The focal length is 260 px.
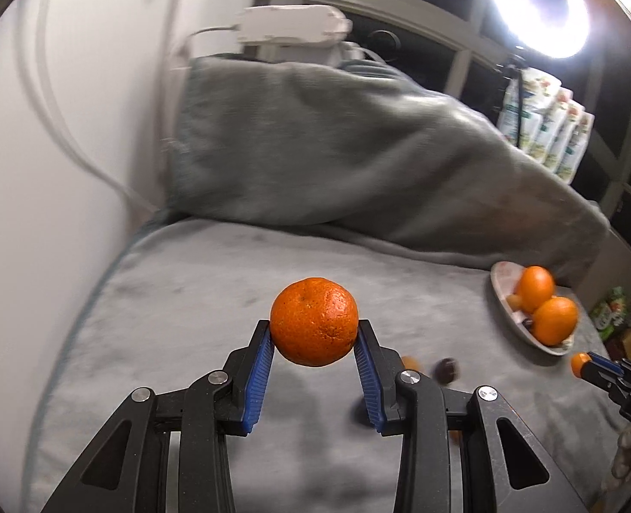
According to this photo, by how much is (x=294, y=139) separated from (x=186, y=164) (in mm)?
117

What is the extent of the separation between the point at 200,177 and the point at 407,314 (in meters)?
0.26

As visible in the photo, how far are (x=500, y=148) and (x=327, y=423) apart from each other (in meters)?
0.35

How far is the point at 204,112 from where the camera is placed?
23.3 cm

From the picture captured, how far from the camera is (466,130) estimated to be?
0.819 feet

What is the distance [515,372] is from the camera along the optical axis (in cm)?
21.5

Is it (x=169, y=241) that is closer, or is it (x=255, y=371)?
(x=255, y=371)

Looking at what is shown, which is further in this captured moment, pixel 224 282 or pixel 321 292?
pixel 224 282

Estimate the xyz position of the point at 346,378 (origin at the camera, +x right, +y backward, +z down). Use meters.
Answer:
(0.025, -0.192, 0.096)

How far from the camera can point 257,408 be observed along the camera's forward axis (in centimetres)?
7.2

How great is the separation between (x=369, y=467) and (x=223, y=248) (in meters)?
0.25

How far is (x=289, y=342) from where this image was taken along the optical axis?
9.9 centimetres

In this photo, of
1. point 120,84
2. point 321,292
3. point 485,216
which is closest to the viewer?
point 321,292

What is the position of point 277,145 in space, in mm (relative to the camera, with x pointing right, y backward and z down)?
(-41, -265, -119)

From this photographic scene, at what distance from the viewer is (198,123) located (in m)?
0.23

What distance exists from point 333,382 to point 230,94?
29.2 cm

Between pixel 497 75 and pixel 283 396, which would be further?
pixel 497 75

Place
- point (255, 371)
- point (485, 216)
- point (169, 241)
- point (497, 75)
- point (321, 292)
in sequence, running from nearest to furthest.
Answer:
point (255, 371)
point (321, 292)
point (169, 241)
point (485, 216)
point (497, 75)

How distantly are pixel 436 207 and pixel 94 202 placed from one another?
0.39 metres

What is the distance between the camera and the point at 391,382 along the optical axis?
0.236 ft

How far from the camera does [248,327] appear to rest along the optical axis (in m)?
0.21

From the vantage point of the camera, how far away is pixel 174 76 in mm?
213

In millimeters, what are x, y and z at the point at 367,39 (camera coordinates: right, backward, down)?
(310, -1168, -1298)
